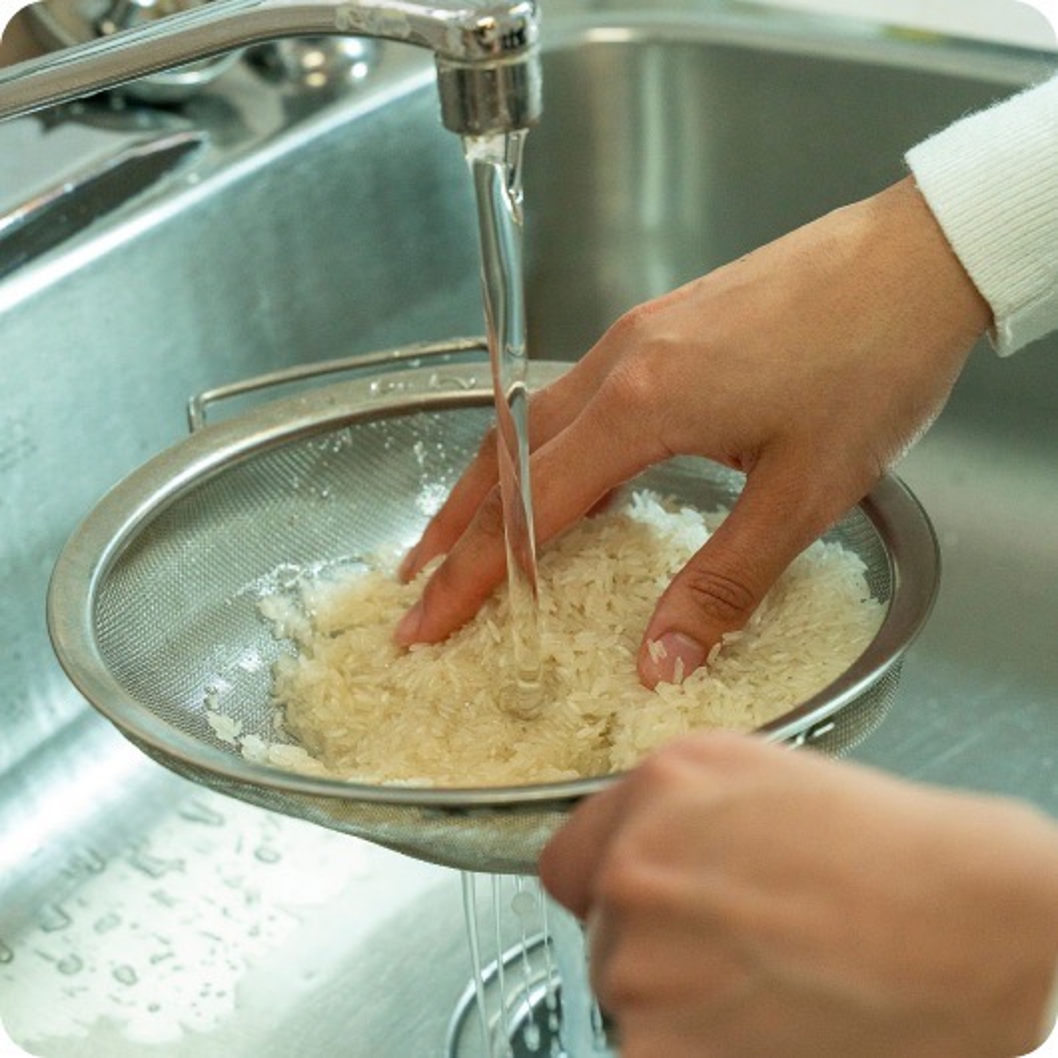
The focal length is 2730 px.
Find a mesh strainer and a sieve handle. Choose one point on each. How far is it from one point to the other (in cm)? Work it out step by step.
Mesh strainer: at (354, 504), depth ≈ 74.0 cm
Sieve handle: at (332, 370), depth ≈ 72.2 cm
Difference in the image plane ≈ 3.5 cm
Depth difference = 74.0 − 72.2 = 1.8 cm
Total distance = √(difference in the image plane² + depth difference²) = √(3.5² + 1.8²) = 3.9 cm
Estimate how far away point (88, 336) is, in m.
0.741
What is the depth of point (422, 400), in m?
0.745
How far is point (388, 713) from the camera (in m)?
0.653
